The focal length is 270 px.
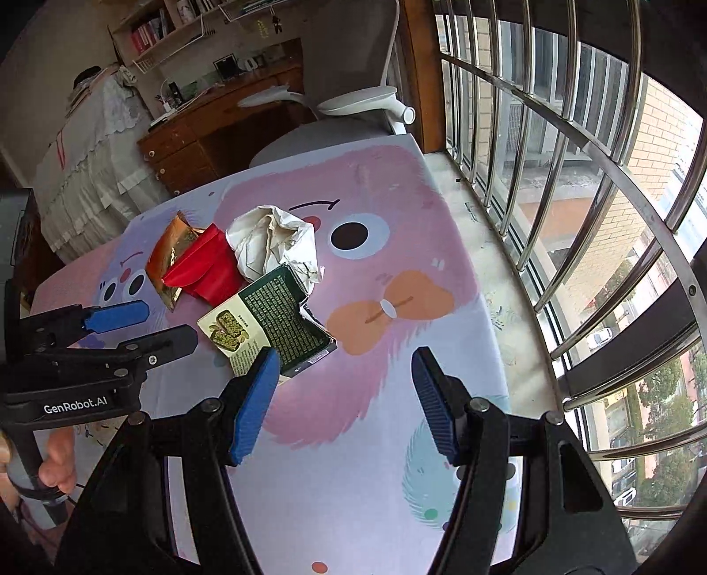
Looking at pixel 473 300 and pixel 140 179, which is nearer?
pixel 473 300

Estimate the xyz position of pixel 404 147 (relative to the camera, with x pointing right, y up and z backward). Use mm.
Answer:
(100, 223, -421)

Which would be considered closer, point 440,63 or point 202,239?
point 202,239

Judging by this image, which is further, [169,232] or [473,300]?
[169,232]

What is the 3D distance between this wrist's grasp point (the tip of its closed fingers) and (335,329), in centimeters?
13.0

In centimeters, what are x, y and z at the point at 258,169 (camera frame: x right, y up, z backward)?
(-17.0, 21.2, -48.4)

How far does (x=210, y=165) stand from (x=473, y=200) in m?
1.324

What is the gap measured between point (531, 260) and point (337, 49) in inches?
36.48

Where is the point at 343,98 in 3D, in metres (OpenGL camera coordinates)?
(-0.007, 0.433, -0.556)

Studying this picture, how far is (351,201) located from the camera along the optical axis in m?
0.361

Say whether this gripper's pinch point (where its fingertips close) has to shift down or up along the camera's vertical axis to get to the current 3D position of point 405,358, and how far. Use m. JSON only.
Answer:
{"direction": "down", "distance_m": 0.034}

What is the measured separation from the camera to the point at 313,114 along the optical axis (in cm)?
107.5

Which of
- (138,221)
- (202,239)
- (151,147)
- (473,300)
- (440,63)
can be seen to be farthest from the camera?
(151,147)

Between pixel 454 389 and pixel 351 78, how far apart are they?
967 mm

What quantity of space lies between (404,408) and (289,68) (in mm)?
1271

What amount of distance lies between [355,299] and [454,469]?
184 millimetres

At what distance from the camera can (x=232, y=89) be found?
96.8cm

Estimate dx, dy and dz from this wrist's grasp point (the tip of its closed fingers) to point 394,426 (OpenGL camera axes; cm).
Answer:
(3.8, -8.3, -6.5)

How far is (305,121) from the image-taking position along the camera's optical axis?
1113 millimetres

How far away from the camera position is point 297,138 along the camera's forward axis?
3.149 ft

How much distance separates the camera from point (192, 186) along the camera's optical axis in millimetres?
1384

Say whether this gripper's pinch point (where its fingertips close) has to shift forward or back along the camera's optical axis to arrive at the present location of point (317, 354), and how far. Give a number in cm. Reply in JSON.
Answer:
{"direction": "forward", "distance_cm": 10.6}

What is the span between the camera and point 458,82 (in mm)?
688

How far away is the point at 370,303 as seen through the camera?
26.6 cm

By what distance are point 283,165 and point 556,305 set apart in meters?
0.715

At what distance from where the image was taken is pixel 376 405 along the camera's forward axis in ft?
0.681

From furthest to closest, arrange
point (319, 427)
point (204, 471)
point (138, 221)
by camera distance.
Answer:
point (138, 221) → point (319, 427) → point (204, 471)
